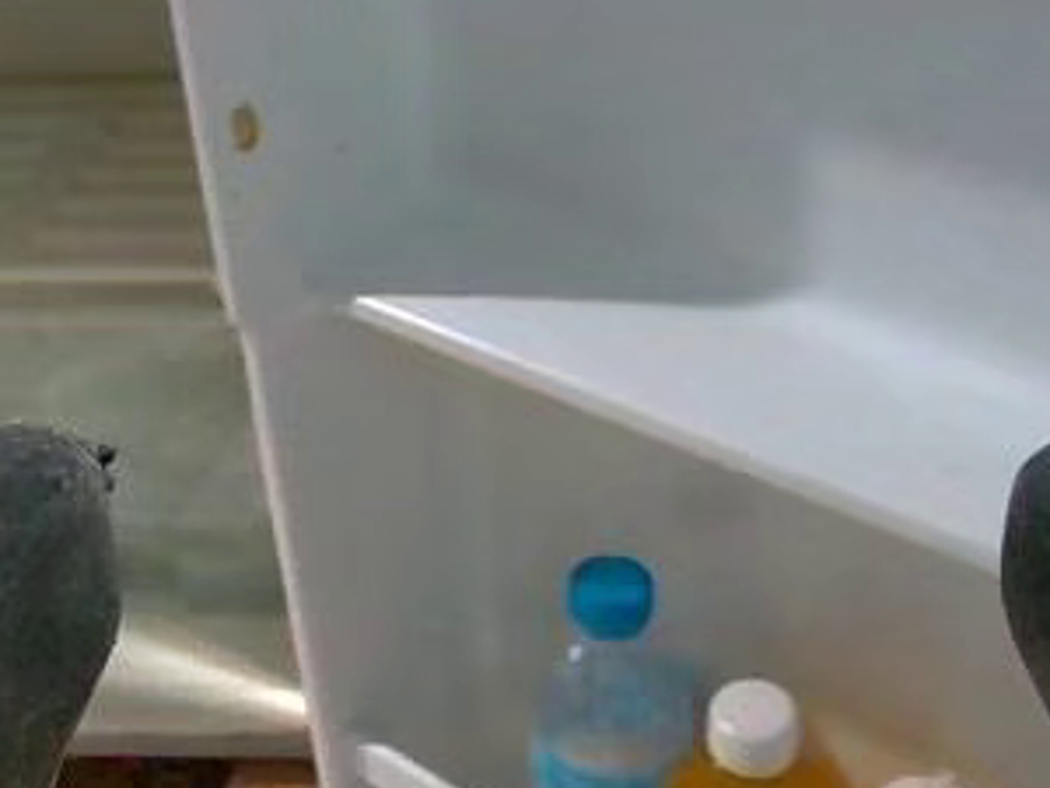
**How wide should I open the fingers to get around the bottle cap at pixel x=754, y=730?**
31 mm.

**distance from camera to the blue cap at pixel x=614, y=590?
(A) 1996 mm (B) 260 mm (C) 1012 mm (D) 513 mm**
(D) 513 mm

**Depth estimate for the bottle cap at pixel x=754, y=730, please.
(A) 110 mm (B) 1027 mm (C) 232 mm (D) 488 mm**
(D) 488 mm

